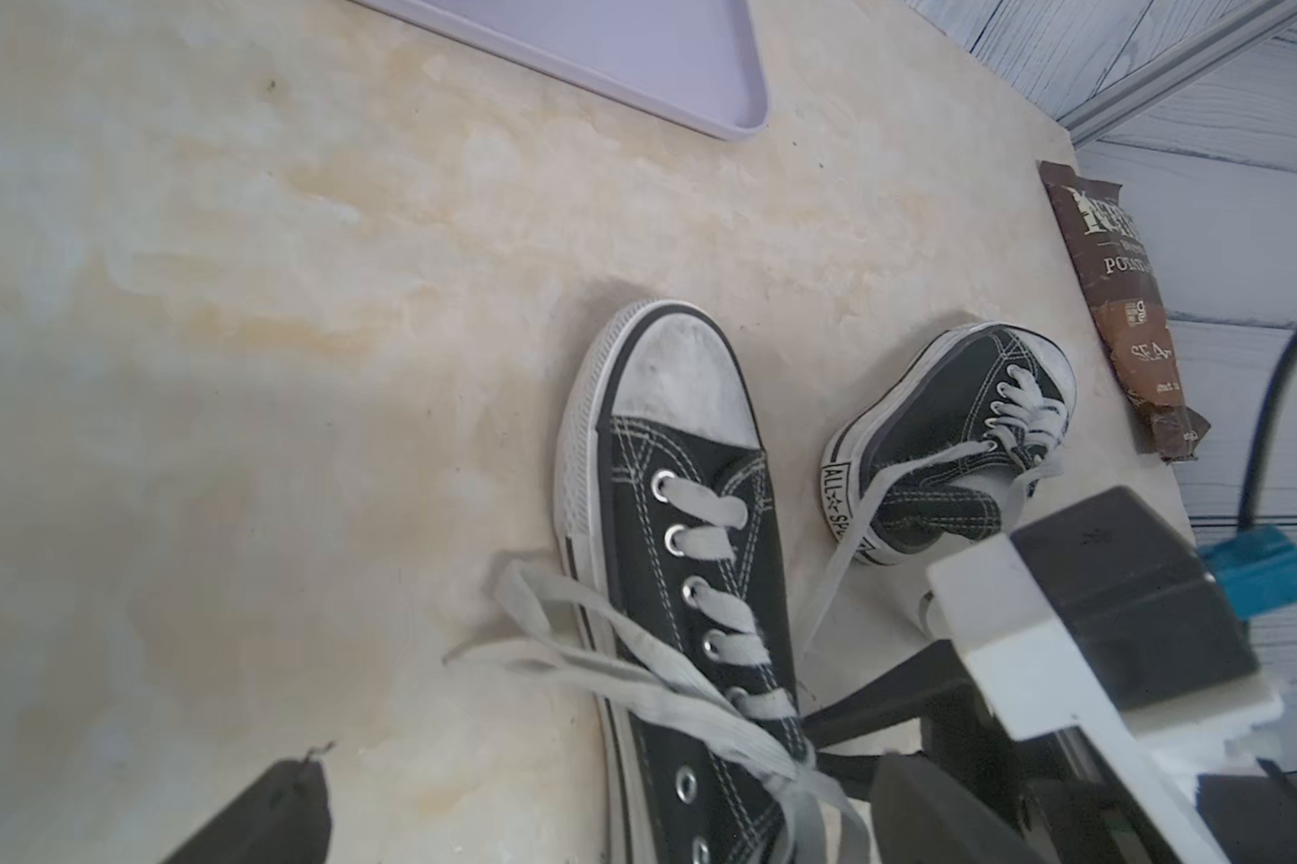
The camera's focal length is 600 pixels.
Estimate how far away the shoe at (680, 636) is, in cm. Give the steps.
True size ≈ 8.4 cm
Endpoints: (537, 674), (786, 608)
Size in pixels = √((786 - 537)² + (674 - 608)²) = 258 px
Distance = focal length · true size / size in pixels = 600 · 8.4 / 258 = 19.5 cm
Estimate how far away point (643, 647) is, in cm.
16.9
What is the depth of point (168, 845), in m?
0.13
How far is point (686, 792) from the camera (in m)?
0.16
